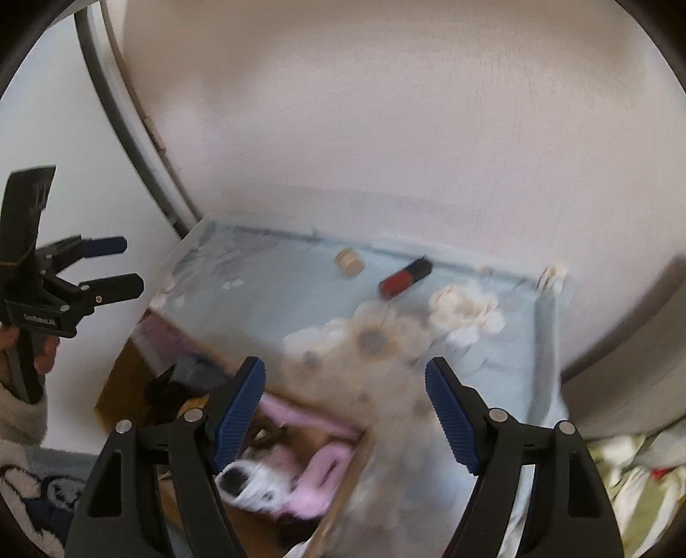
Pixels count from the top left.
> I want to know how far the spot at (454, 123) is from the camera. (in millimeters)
Roughly 206 mm.
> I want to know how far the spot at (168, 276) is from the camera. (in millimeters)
Roughly 464 mm.
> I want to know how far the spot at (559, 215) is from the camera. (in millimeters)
Roughly 213 mm.
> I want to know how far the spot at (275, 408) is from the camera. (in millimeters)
Roughly 220 mm.
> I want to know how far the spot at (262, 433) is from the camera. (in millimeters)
Roughly 248 mm.
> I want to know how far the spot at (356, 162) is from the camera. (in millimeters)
Roughly 294 mm.
